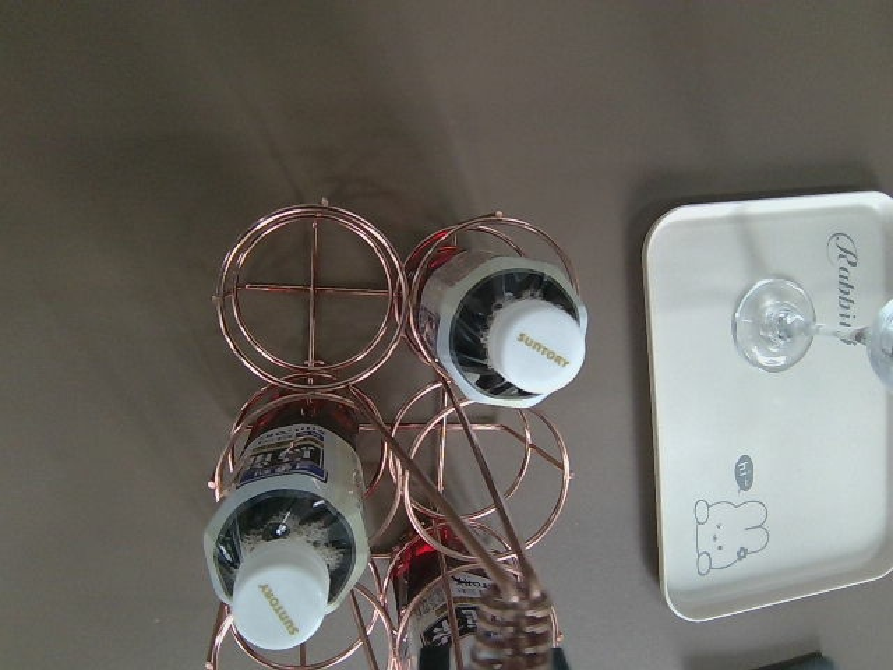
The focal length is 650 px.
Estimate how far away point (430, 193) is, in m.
0.42
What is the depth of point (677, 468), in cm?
48.0
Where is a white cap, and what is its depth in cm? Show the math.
Location: (281, 592)
Edges: (233, 594), (327, 594)
Size in pixels = 327 − 233 = 94 px
Actual size ≈ 3.0 cm
Distance from the camera = focal length × actual size / size in pixels = 650 × 3.0 / 94 = 20.7 cm
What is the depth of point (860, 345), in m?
0.50
